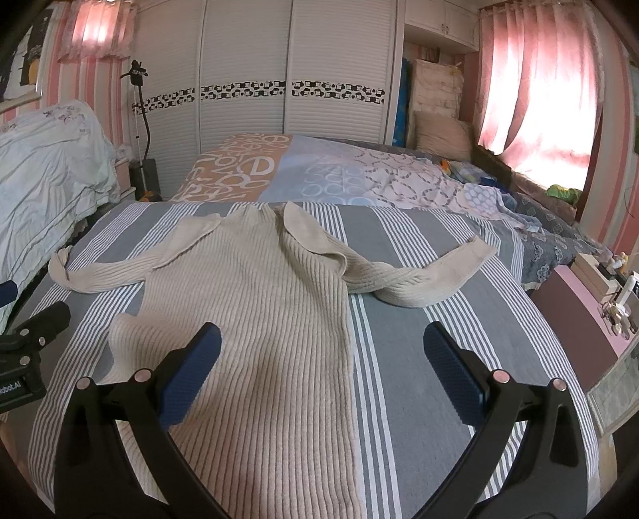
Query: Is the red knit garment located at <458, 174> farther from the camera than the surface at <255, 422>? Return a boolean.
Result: No red knit garment in view.
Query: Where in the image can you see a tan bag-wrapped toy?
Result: Not in the image.
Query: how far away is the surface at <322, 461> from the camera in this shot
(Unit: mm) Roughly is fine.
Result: Approximately 156 millimeters.
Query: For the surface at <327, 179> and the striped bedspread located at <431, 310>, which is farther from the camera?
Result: The surface at <327, 179>.
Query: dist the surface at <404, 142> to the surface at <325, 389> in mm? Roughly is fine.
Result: Approximately 2668 millimeters.
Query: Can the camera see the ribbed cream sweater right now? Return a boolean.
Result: True
